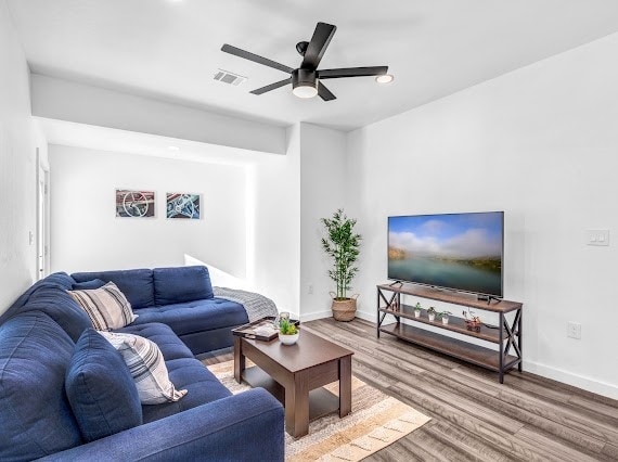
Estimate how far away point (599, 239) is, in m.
2.582
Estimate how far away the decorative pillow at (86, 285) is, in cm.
316.2
